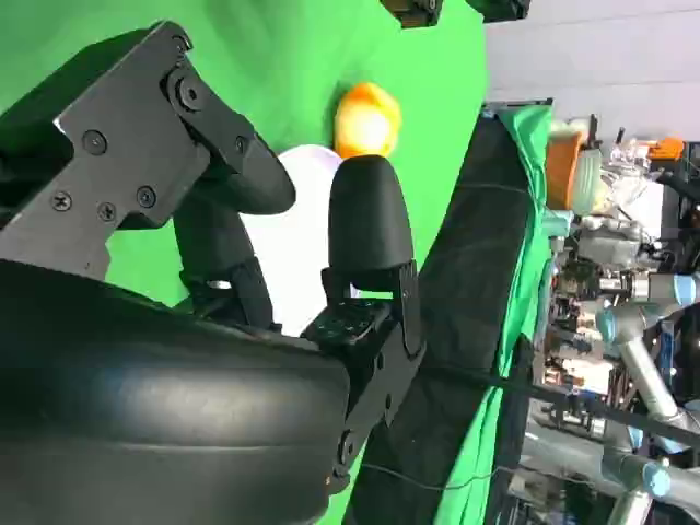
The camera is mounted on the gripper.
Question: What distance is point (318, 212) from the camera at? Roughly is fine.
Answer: 364 mm.

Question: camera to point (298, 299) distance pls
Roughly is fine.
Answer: 348 mm.

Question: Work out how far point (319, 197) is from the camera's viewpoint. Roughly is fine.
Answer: 361 mm.

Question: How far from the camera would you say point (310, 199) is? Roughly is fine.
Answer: 352 mm.

